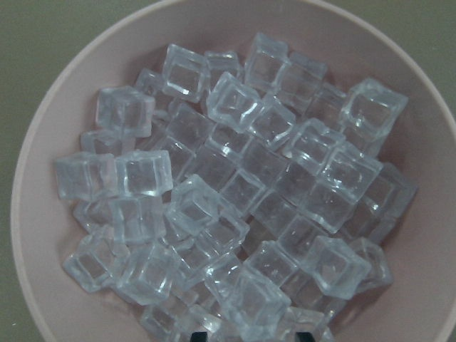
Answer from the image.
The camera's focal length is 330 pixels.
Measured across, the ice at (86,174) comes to 27 mm.
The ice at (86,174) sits 157 mm from the camera.
